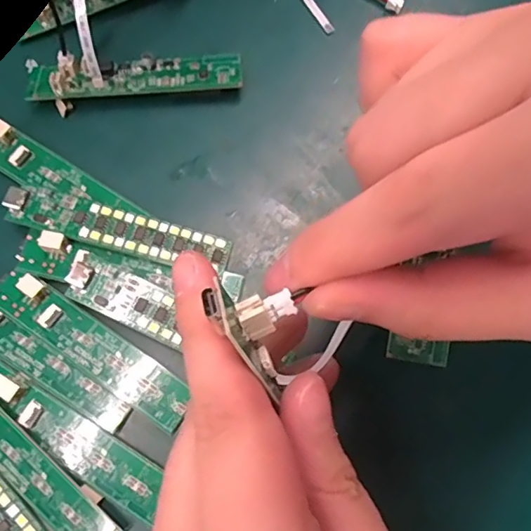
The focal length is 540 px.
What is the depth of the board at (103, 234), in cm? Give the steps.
Endpoints: (4, 197), (227, 261)
Actual size ~ 8.8 cm
Size in the image = sqrt((227 - 4)**2 + (261 - 197)**2) = 232 px
Depth = focal length * actual size / size in the image = 540 * 8.8 / 232 = 20.5 cm
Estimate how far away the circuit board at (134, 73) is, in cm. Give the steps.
Endpoints: (28, 79), (241, 65)
Actual size ~ 8.7 cm
Size in the image = sqrt((241 - 28)**2 + (79 - 65)**2) = 213 px
Depth = focal length * actual size / size in the image = 540 * 8.7 / 213 = 22.1 cm
